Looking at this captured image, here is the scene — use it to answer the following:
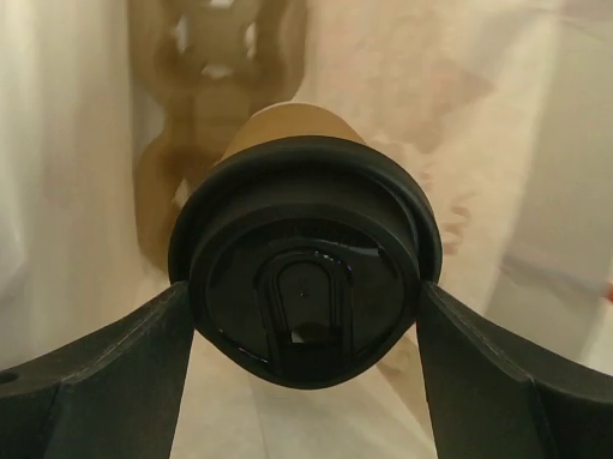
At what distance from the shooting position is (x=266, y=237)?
13.2 cm

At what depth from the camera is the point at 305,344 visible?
0.150 metres

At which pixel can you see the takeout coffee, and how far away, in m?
[304,261], 0.136 m

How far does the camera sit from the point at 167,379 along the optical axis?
0.115 meters

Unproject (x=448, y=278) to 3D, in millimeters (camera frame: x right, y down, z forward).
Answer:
(102, 35, 337)

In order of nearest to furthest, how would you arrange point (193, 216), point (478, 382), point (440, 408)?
point (478, 382) → point (440, 408) → point (193, 216)

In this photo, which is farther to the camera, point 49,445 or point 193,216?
point 193,216

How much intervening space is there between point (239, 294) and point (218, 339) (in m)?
0.021

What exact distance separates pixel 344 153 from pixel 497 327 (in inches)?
2.41

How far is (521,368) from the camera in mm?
79

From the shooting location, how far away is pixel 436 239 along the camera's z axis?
0.145 m

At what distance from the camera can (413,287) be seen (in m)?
0.139

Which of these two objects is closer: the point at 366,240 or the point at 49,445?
the point at 49,445

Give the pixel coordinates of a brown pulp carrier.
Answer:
(214,46)

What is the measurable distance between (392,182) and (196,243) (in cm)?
6.1

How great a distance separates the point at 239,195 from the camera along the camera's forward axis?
0.434 ft

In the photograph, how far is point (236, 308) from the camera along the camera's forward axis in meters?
0.144

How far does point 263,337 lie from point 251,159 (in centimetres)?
5.6

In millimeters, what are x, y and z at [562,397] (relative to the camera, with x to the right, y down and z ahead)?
(34, 22, 61)
